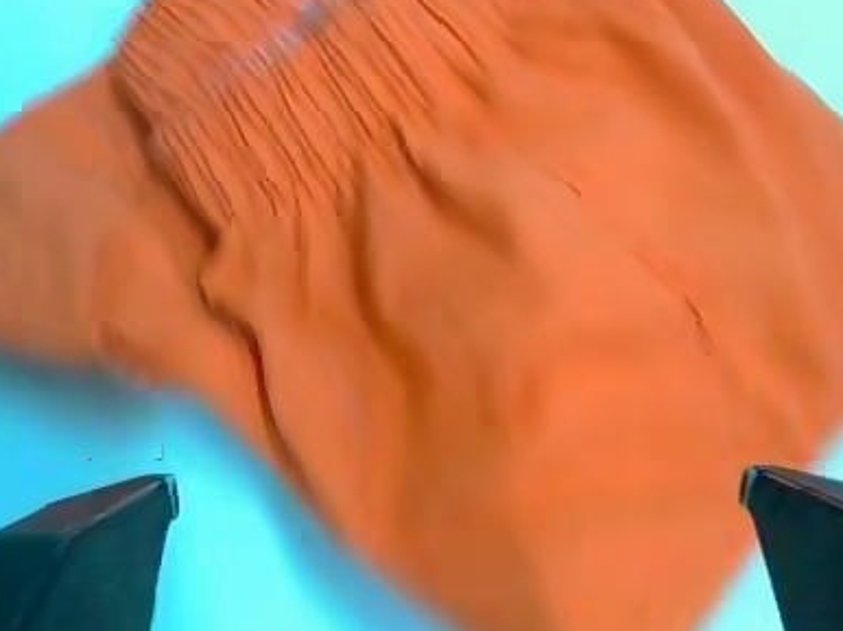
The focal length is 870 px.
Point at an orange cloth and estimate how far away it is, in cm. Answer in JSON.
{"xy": [507, 245], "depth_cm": 18.6}
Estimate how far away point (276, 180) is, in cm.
19.0
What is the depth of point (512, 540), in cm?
17.5
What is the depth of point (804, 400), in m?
0.21
